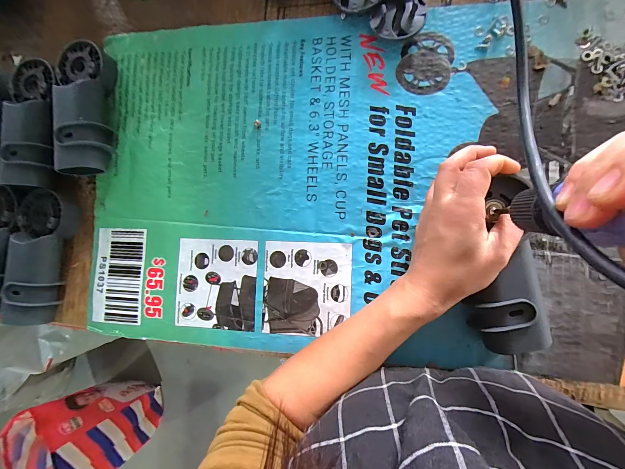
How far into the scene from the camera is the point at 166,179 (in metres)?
0.336

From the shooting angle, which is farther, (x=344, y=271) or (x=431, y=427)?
(x=344, y=271)

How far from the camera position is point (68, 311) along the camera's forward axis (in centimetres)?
34.3

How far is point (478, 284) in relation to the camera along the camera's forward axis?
0.728ft

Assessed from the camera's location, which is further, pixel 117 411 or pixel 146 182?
pixel 117 411

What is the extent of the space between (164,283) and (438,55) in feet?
1.334

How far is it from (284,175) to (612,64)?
344mm

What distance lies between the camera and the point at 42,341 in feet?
2.545

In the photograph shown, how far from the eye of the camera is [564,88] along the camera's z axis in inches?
10.73

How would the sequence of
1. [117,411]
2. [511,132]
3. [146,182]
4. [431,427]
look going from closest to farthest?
[431,427] < [511,132] < [146,182] < [117,411]

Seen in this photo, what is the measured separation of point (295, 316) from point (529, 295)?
0.732 feet

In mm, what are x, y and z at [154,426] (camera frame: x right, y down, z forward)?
(-618, 750, 1061)

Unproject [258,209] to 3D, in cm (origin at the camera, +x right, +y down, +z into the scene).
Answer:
(-6.3, -3.0, 32.1)

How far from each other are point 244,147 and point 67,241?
25.8 centimetres

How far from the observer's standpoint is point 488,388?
0.191m

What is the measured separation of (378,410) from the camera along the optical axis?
192 mm

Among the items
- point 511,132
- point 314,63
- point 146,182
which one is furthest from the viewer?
point 146,182

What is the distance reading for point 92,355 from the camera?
111.1 centimetres

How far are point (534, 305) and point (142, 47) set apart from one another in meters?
0.519

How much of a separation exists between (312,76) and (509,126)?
0.217 metres

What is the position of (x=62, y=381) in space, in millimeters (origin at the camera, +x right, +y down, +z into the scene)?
(-983, 580, 1069)

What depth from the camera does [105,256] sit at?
1.133ft
